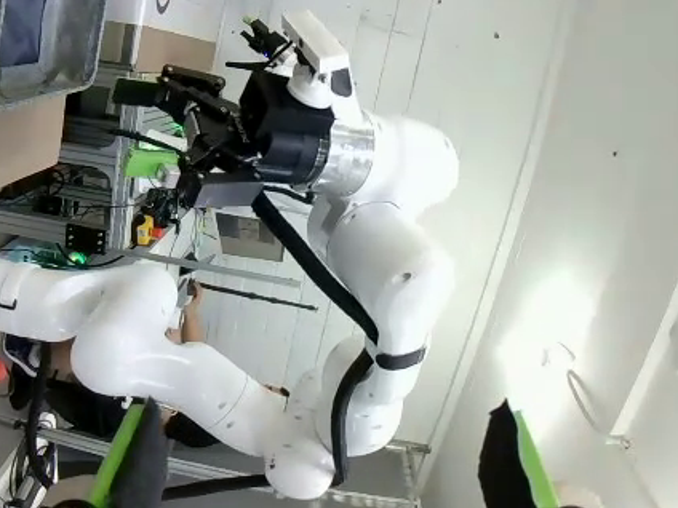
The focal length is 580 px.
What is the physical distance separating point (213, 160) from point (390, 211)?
0.671ft

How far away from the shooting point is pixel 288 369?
419.6 cm

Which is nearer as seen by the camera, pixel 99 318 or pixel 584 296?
pixel 99 318

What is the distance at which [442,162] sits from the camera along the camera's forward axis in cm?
57.3

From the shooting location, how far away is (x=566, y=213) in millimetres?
3118

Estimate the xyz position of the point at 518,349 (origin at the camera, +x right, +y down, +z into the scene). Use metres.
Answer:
(1.091, 0.565, 3.361)

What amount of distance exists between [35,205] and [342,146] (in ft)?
6.551

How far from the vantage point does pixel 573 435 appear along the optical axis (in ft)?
8.295

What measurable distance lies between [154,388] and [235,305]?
3332 mm

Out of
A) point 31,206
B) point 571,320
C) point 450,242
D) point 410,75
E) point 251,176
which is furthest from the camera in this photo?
point 450,242

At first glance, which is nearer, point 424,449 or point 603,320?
point 603,320

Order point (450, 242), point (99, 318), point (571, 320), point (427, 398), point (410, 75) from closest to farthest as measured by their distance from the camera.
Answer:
1. point (99, 318)
2. point (571, 320)
3. point (410, 75)
4. point (450, 242)
5. point (427, 398)

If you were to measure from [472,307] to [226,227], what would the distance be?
1.928 metres

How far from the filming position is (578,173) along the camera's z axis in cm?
305.3

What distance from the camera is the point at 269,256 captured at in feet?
10.099

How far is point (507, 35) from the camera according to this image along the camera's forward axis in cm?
349.1

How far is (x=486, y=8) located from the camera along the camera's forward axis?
11.310 ft

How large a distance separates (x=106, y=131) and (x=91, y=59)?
109.2cm

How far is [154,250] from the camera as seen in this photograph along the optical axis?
2143mm

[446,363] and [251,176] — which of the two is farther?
[446,363]

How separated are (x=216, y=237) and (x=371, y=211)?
2.495m

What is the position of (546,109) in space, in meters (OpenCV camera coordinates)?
(1.380, -0.959, 3.613)

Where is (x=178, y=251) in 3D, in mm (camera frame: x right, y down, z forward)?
(-721, -13, 2542)
